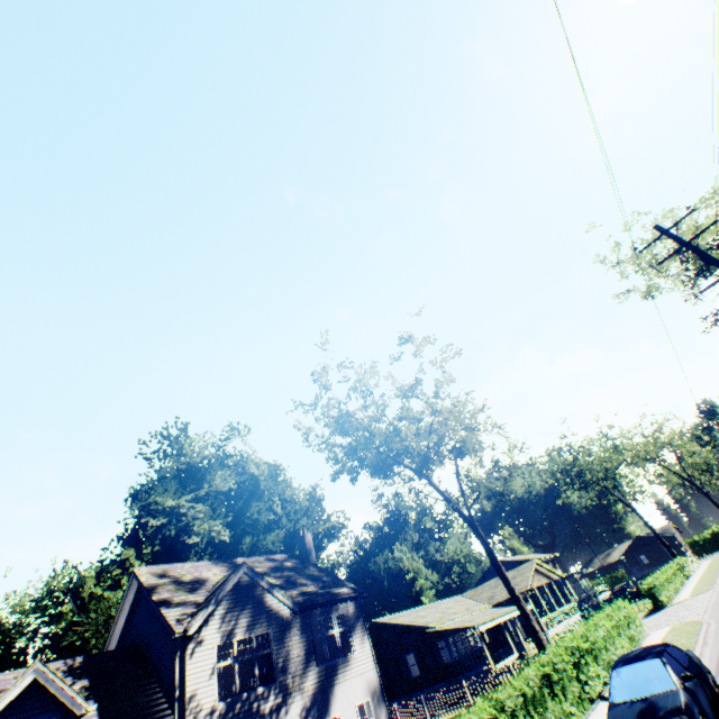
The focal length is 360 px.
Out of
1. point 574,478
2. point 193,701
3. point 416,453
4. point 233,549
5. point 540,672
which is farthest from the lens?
point 574,478

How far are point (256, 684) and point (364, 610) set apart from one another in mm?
59331

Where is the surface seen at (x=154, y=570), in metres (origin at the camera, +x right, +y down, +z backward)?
(-11.18, 11.49, -19.61)

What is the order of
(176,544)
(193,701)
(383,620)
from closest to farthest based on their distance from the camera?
(193,701) < (383,620) < (176,544)

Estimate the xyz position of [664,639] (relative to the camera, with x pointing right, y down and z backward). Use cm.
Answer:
(1513, 1390, -1783)

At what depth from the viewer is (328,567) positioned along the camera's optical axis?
59.2 metres

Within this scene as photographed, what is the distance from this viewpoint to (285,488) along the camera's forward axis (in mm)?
55875

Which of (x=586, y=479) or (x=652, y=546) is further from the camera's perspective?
(x=652, y=546)

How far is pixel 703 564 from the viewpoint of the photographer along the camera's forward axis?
46.7 meters

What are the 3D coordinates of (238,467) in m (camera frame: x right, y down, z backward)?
(-19.57, 17.57, -58.25)

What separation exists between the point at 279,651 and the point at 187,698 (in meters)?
4.29

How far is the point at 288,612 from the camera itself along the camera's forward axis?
59.7 feet

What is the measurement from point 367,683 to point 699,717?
15.9m

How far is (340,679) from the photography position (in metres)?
17.8

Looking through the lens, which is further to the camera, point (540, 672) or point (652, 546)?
point (652, 546)

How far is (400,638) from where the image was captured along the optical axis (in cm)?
3131

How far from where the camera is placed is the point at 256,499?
51.1 m

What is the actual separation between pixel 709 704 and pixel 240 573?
16.7 meters

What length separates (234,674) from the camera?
50.4 feet

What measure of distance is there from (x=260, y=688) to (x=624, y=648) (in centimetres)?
1757

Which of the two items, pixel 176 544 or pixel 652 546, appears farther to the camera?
pixel 652 546

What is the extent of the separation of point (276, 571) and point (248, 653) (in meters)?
6.41

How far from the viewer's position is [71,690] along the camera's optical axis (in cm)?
1159
